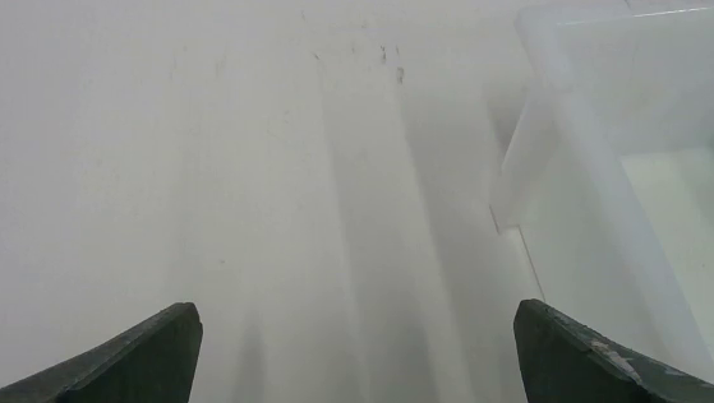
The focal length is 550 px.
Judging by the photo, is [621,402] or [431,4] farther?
[431,4]

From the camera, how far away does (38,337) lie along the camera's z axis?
0.204 metres

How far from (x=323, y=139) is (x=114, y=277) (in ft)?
0.351

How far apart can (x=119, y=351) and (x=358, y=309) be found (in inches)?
4.53

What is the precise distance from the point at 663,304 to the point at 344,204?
13.6 centimetres

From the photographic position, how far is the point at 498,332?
20.4 centimetres

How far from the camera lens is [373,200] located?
0.237m

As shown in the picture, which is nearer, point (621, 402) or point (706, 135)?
point (621, 402)

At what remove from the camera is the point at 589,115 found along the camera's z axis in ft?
0.528

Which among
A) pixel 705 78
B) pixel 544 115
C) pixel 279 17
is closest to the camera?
pixel 544 115

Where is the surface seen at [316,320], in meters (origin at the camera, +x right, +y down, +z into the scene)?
(-0.015, 0.046, 0.207)

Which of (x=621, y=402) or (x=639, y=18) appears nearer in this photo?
(x=621, y=402)

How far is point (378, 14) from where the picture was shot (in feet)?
1.001

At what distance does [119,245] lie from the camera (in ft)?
0.743

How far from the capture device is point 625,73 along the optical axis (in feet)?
0.664

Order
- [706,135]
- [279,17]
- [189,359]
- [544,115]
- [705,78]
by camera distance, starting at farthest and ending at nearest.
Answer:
[279,17]
[706,135]
[705,78]
[544,115]
[189,359]

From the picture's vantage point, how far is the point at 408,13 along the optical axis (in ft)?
1.003

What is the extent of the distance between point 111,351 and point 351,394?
10.5cm

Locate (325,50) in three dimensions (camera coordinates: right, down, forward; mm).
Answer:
(-16, -77, 290)

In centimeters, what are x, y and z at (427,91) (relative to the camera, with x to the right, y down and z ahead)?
(3.4, -5.3, 27.3)

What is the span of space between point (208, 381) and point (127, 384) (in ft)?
0.325

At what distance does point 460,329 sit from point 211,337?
0.094 metres

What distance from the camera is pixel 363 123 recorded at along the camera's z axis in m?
0.262
